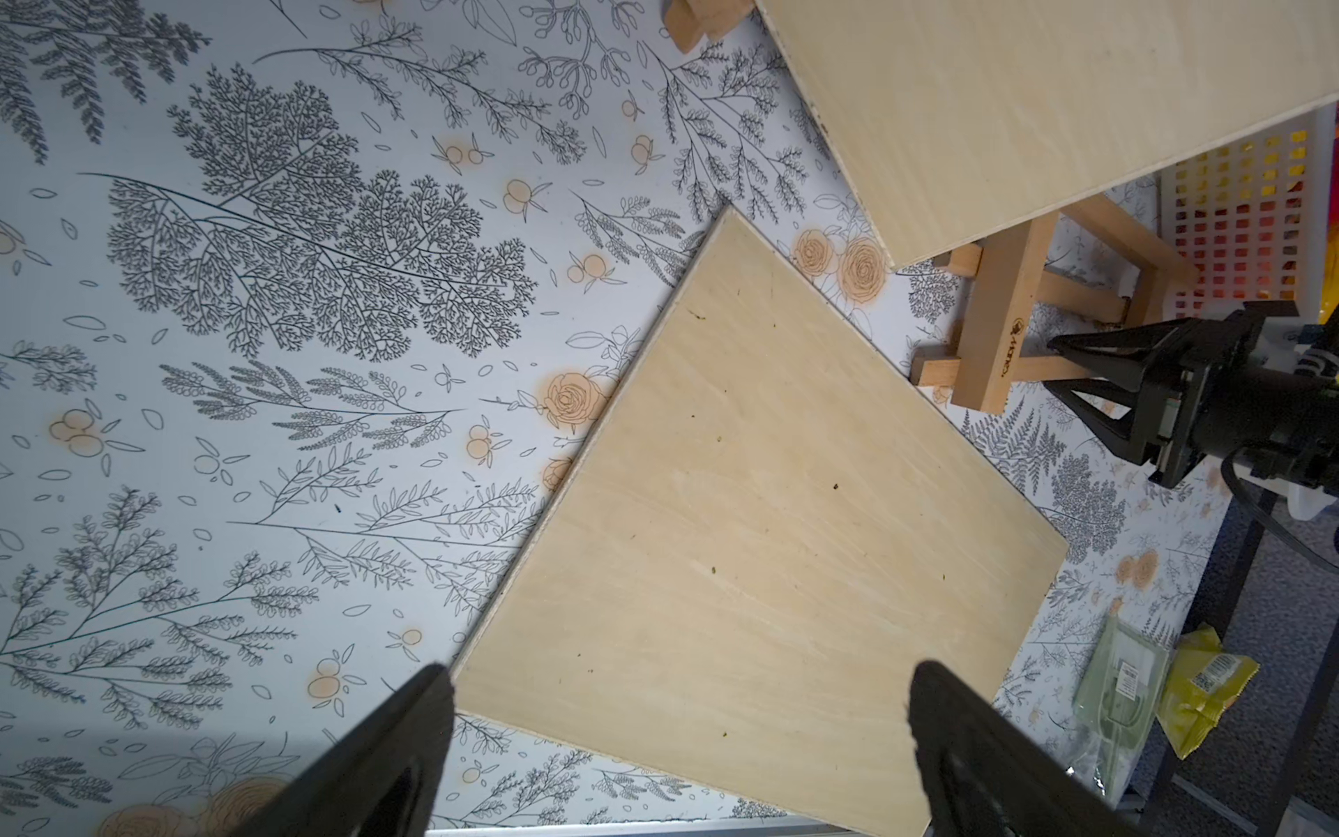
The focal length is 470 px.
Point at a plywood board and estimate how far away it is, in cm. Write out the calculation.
Position in the image: (783, 538)
Opposite edges: (672, 773), (905, 381)
Apparent size = √((905 − 672)² + (773 − 381)²) = 456 px
Physical size ≈ 29.7 cm
Depth = focal length × physical size / apparent size = 470 × 29.7 / 456 = 30.6 cm
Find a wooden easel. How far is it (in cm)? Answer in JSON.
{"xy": [1006, 263], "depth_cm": 31.1}
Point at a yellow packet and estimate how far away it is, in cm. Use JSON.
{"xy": [1211, 675], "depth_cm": 53.1}
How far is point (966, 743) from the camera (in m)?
0.076
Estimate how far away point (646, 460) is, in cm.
27.0
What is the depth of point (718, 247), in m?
0.268
